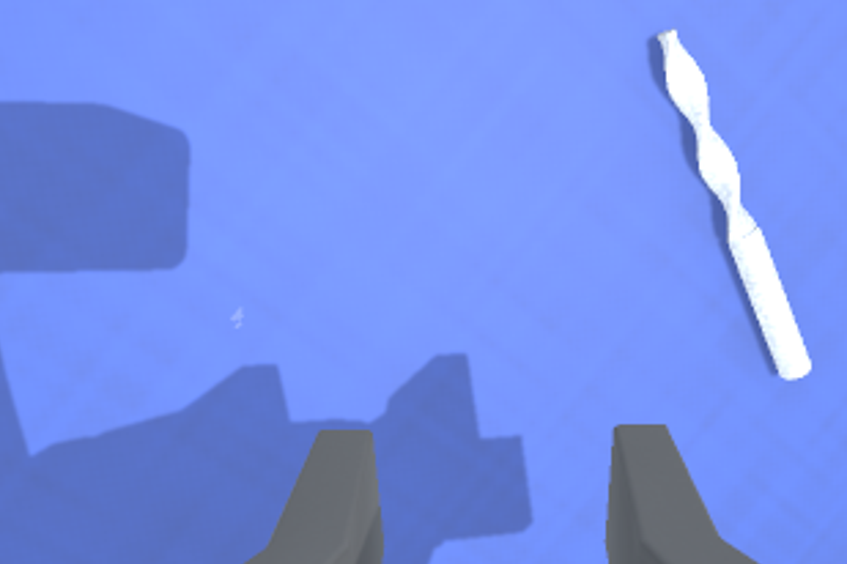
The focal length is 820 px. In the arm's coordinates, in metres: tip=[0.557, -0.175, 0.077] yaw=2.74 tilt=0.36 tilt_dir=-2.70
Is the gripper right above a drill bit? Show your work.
Drill bit: at (741, 225)
Where the gripper would land: (427, 377)
Error right in the picture ≈ 0.065 m
Error up in the picture ≈ 0.029 m
Picture right, in the arm's axes = (cos(yaw), sin(yaw)) = (cos(2.74), sin(2.74)) = (-0.920, 0.391)
Picture up, in the arm's axes = (-sin(yaw), cos(yaw)) = (-0.391, -0.920)
Move = error right × picture right + error up × picture up = 0.065 × (-0.920, 0.391) + 0.029 × (-0.391, -0.920) = (-0.071, -0.001) m
Target = tip + move = (0.557, -0.175) + (-0.071, -0.001) = (0.486, -0.176) m
Distance to move = √((-0.071)² + (-0.001)²) = 0.071 m
Lined up (within 0.02 m)? 0.071 ≥ 0.02, so no
